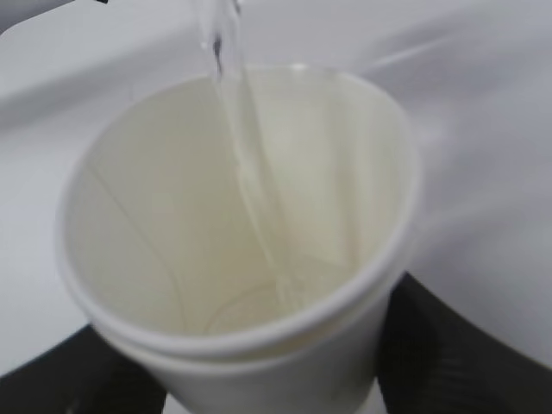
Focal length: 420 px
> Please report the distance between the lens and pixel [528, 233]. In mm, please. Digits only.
189
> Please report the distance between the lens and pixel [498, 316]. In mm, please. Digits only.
169
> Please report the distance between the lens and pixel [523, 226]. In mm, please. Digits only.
192
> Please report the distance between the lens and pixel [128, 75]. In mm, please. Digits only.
390
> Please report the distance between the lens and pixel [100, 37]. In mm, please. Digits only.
466
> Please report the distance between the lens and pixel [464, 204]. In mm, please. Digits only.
208
